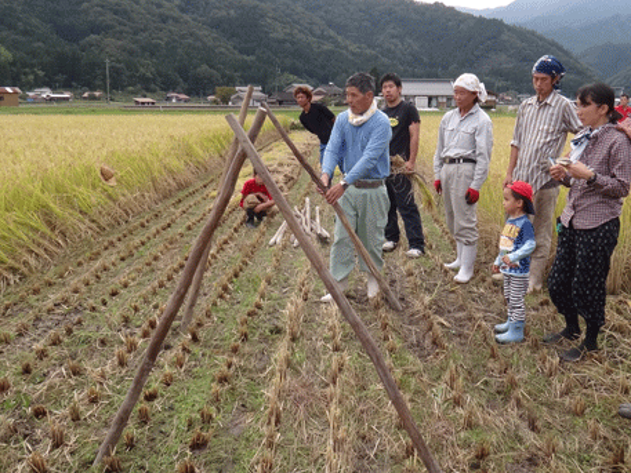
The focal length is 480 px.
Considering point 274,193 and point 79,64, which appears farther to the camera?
point 79,64

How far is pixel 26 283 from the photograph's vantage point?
5.03 meters

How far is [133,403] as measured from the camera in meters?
2.49

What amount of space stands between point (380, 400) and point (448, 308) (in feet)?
5.06

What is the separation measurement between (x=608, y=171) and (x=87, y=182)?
21.7 ft

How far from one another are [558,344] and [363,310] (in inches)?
62.2

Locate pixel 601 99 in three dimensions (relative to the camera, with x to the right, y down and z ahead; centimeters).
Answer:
(192, -92, 305)

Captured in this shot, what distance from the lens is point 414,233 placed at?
227 inches

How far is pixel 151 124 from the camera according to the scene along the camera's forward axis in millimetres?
16668

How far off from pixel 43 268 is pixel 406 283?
155 inches

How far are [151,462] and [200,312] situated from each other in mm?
1811

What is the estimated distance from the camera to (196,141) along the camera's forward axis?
1224 centimetres

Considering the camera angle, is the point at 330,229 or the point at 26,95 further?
the point at 26,95

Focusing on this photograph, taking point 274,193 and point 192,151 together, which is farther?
point 192,151

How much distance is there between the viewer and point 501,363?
3259 millimetres

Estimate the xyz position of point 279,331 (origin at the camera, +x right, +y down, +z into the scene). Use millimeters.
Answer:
(-281, 762, 3937)

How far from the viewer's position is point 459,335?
12.3 feet

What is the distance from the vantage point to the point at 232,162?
2.65m

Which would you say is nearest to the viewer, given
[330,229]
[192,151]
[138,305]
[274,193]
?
[274,193]

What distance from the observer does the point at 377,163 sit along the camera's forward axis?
4030 mm

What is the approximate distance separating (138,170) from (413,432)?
755cm

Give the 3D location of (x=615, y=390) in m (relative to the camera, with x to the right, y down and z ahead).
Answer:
(1.88, 0.97, 2.92)

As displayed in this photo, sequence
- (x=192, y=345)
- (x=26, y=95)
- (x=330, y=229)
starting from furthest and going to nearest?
(x=26, y=95) > (x=330, y=229) > (x=192, y=345)
